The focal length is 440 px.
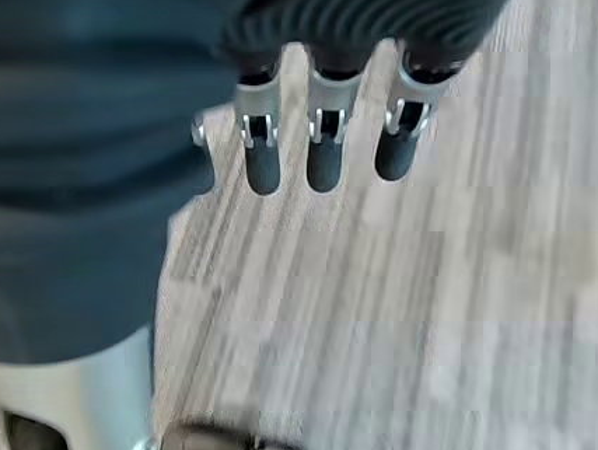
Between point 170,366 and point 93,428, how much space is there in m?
0.599

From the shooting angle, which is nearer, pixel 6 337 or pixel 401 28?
pixel 6 337

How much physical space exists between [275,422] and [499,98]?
1.970 ft

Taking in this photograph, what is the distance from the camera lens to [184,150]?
0.188 ft

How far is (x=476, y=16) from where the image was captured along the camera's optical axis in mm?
82

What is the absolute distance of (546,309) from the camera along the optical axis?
0.631 m

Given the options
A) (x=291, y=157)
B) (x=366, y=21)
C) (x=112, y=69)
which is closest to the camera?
(x=112, y=69)

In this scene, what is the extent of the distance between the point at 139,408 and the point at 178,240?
0.650 metres

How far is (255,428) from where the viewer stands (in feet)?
1.890

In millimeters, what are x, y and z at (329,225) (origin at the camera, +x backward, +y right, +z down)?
(-691, 46, 1)

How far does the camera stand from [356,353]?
613 mm

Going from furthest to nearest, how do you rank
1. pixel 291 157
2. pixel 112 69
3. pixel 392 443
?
1. pixel 291 157
2. pixel 392 443
3. pixel 112 69

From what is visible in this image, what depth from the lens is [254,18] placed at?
7.0 centimetres

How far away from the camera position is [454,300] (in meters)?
0.640

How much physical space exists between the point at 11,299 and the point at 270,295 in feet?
1.985

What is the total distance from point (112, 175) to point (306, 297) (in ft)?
1.991

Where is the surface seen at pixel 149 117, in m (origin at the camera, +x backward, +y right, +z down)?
(-0.051, -0.017, -0.012)

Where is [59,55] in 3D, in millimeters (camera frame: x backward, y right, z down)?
(-43, -24, -17)

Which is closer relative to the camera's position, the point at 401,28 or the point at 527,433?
the point at 401,28

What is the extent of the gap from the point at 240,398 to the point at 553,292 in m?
0.446

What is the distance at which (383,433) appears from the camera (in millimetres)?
573

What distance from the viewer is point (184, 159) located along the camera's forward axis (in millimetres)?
57

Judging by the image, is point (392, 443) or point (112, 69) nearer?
point (112, 69)
